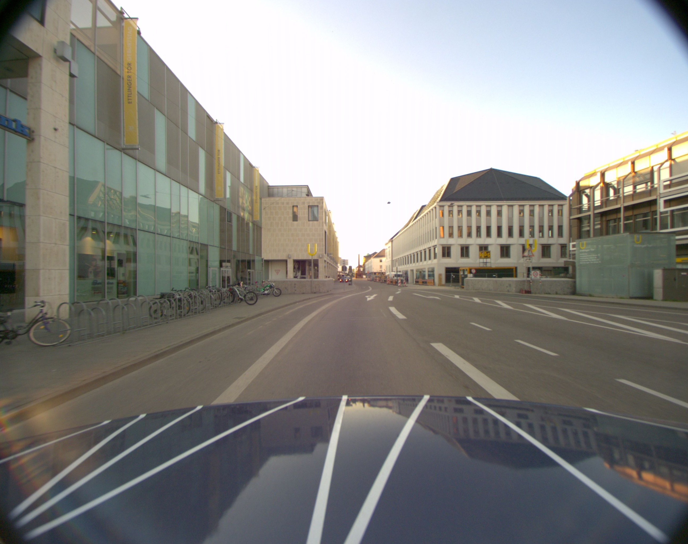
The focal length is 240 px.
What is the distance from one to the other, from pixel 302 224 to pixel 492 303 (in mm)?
30719

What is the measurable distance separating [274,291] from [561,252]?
4406 cm

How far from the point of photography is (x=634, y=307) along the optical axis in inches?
460

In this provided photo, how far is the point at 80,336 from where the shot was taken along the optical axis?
569 centimetres

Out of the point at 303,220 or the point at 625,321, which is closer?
the point at 625,321

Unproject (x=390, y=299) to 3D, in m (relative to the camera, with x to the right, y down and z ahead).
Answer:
(2.88, 1.60, 15.56)

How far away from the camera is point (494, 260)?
124ft

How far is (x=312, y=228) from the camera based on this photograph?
125 feet

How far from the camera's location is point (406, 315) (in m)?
9.58

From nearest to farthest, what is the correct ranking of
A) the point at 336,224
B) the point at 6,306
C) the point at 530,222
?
1. the point at 6,306
2. the point at 530,222
3. the point at 336,224

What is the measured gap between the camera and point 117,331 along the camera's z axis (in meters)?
6.51

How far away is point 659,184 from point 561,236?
774 inches

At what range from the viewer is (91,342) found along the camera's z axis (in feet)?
19.6

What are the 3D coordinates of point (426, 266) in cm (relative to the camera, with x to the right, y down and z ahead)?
(1462, -154, 4349)

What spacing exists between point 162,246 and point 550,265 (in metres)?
49.7

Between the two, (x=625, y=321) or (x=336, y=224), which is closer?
(x=625, y=321)

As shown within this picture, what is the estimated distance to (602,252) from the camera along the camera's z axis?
16.4 metres

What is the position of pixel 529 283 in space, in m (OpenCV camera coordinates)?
(14.24, 0.71, 18.69)

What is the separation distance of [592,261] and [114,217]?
31.2 metres

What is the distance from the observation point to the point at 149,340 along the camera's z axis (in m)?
6.30

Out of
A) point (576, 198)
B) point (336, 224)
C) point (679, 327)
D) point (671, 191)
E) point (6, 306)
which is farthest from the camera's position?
point (336, 224)

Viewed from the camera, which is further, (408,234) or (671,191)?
(408,234)

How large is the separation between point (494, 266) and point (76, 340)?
4392cm
